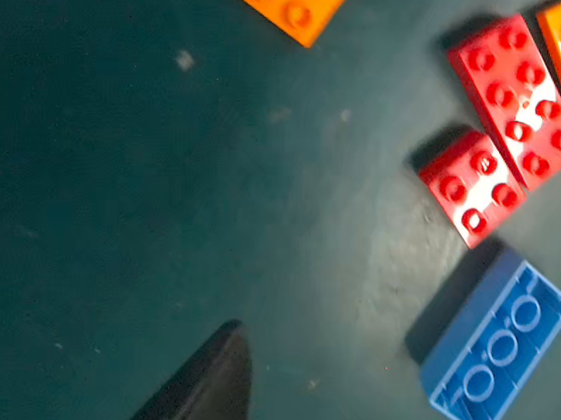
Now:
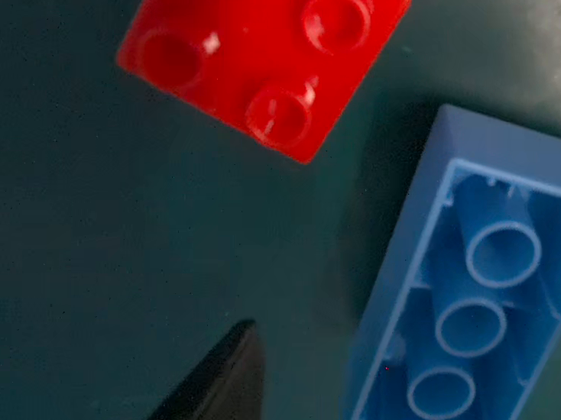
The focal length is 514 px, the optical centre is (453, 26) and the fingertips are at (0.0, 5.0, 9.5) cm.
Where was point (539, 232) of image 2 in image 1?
[540, 305]
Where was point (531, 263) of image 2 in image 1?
[534, 320]
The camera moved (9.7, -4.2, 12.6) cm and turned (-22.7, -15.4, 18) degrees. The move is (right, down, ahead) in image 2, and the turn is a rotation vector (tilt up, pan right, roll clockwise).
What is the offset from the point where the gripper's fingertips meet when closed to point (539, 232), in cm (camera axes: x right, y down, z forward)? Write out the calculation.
Match in image 1: (540, 305)
Lens distortion: small, but non-square pixels can throw off triangulation
Estimated depth ≈ 9.9 cm
Right of the camera ≈ 1.6 cm
Down from the camera ≈ 3.7 cm
Offset = (right, down, depth) - fingertips = (1.6, 3.7, 9.9) - (0.0, 5.0, 9.5) = (1.6, -1.3, 0.4) cm
If I closed now, would that point be between the fingertips? maybe
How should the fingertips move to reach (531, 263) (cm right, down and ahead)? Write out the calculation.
Match in image 1: (534, 320)
Lens distortion: small, but non-square pixels can throw off triangulation
Estimated depth ≈ 9.0 cm
Right of the camera ≈ 1.4 cm
Down from the camera ≈ 3.9 cm
Offset = (right, down, depth) - fingertips = (1.4, 3.9, 9.0) - (0.0, 5.0, 9.5) = (1.4, -1.1, -0.5) cm
If I closed now, would that point be between the fingertips? maybe
